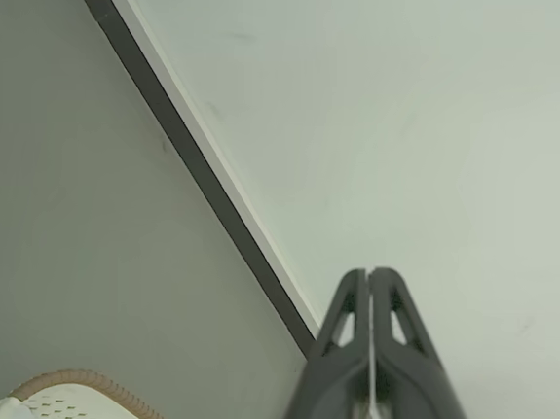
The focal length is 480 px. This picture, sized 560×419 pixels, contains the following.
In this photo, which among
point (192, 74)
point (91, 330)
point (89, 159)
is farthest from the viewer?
point (192, 74)

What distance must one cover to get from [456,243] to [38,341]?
0.590 m

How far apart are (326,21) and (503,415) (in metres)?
0.809

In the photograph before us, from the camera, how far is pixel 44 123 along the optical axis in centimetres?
63.7

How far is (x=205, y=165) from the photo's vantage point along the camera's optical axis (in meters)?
0.826

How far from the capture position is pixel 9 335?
51.6cm

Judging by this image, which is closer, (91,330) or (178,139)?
(91,330)

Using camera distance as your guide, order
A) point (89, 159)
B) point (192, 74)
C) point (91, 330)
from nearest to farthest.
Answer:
point (91, 330) → point (89, 159) → point (192, 74)

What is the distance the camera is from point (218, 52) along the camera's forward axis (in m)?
0.738

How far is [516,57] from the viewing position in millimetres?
606

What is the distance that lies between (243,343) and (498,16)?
0.636 metres

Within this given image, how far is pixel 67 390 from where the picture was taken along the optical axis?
0.407 m

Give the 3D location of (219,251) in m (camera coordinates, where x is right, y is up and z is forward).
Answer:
(-0.101, -0.074, 0.849)

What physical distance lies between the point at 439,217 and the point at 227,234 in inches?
14.85

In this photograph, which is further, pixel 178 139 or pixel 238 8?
pixel 178 139

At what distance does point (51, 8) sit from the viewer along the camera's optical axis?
707 mm

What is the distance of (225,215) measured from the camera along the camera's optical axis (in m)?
0.858

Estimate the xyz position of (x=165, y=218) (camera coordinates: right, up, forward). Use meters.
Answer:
(-0.171, -0.015, 0.765)

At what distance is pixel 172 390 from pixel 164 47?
500 mm

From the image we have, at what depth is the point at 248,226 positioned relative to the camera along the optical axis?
84.6 cm

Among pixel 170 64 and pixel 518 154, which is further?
pixel 170 64

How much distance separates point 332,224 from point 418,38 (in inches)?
12.71

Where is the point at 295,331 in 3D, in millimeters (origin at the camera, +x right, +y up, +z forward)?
(32, -241, 932)
